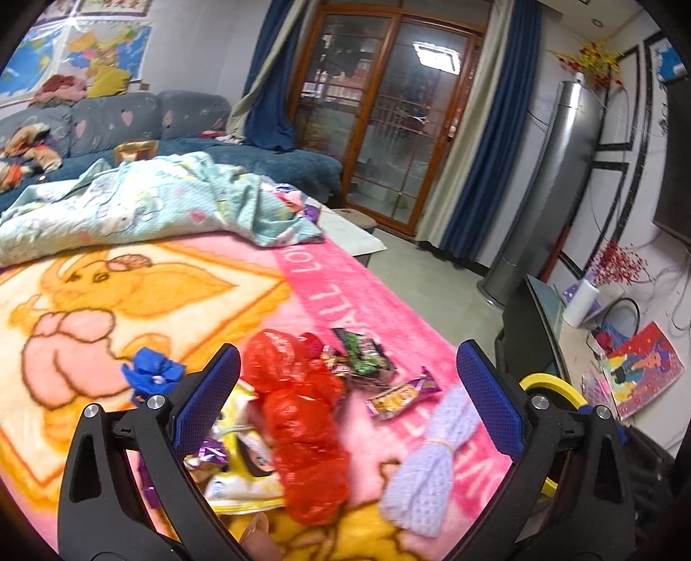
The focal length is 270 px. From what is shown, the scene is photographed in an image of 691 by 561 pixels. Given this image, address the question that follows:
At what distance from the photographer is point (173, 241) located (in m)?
0.373

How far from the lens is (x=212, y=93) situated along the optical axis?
234.9cm

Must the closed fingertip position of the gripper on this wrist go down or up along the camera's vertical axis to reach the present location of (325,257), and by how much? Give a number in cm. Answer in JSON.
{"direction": "up", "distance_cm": 6.6}

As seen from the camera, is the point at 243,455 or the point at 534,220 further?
the point at 534,220

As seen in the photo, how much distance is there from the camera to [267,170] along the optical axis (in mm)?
1551

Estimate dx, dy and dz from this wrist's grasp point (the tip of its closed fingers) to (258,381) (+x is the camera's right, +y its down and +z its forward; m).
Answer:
(-0.060, 0.040, 0.039)

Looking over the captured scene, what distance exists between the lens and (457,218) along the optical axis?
189.0 cm

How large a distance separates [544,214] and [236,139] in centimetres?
251.8

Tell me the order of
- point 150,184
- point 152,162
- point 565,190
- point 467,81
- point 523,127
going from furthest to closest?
point 467,81, point 523,127, point 565,190, point 152,162, point 150,184

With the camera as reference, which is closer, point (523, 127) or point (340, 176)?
point (523, 127)

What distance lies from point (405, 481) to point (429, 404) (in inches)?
4.66

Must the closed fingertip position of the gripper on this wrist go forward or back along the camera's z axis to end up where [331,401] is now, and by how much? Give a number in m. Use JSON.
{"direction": "forward", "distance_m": 0.049}

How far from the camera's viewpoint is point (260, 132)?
210.8cm

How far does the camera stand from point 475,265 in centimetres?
210.5

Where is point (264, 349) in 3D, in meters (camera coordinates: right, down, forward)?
(-0.058, 0.054, 0.182)

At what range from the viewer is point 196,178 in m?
0.432

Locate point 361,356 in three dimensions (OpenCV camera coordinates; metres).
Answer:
(0.016, 0.079, 0.250)

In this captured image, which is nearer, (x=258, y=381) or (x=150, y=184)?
(x=258, y=381)

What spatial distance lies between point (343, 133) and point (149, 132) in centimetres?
188.5

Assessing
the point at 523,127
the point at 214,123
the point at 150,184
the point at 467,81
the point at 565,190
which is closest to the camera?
the point at 150,184

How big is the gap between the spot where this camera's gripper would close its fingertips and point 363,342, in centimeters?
14.5

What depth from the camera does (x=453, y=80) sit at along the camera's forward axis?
174.4 cm

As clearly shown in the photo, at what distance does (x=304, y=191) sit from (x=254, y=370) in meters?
1.802

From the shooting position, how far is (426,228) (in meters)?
2.098

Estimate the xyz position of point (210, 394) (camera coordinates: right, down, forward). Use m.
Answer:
(-0.047, 0.042, 0.078)

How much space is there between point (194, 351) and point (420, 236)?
2093mm

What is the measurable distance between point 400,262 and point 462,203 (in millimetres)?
669
